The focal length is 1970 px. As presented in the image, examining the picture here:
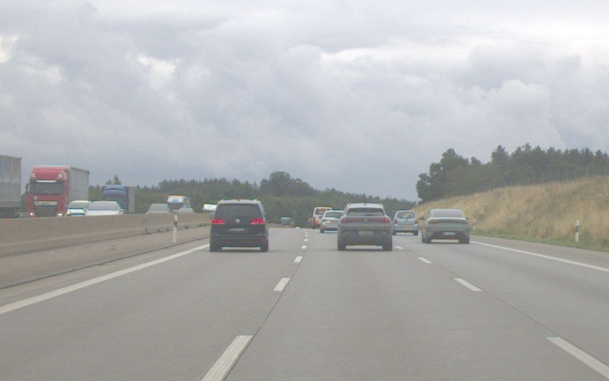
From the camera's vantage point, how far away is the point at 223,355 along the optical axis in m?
19.1

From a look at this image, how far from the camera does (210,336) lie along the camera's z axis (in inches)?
869

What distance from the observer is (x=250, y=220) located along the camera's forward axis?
61414 mm

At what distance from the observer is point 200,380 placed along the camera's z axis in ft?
55.1

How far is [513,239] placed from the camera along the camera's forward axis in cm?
7895

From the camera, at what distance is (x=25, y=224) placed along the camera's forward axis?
49.5 m

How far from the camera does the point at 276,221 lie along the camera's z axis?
2424 inches

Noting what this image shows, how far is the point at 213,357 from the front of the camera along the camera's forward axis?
63.0ft
